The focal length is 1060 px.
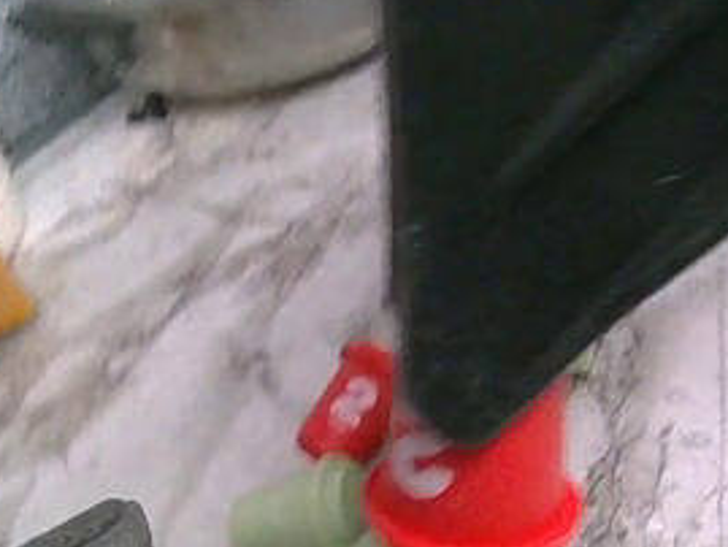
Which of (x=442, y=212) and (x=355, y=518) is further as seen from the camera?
(x=355, y=518)

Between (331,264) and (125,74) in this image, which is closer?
(331,264)

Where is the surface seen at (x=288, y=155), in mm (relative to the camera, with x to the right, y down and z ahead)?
(-37, -58, 553)

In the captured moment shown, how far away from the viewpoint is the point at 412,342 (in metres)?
0.142

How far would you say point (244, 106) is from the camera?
0.607 meters

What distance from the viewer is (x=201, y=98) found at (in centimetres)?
62.8

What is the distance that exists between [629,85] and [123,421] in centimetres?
34.5

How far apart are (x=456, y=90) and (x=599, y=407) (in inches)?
10.02

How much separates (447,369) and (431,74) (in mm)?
39

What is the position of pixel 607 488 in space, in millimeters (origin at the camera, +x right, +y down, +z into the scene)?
(79, 70, 335)

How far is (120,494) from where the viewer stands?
40.2cm

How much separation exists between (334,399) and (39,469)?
13.7cm

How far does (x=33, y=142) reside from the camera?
66.1 centimetres

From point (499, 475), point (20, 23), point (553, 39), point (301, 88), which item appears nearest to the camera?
point (553, 39)

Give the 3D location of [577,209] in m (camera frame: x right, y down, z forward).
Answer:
(0.027, -0.008, 0.132)

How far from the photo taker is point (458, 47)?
126 millimetres

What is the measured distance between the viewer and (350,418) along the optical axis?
359 mm

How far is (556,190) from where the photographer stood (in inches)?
5.18

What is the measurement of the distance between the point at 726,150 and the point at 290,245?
1.226 ft

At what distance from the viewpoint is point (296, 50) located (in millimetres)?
569

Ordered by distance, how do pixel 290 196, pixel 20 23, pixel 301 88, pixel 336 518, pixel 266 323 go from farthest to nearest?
1. pixel 301 88
2. pixel 20 23
3. pixel 290 196
4. pixel 266 323
5. pixel 336 518

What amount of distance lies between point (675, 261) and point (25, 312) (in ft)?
1.375

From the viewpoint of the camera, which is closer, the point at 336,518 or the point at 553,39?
the point at 553,39
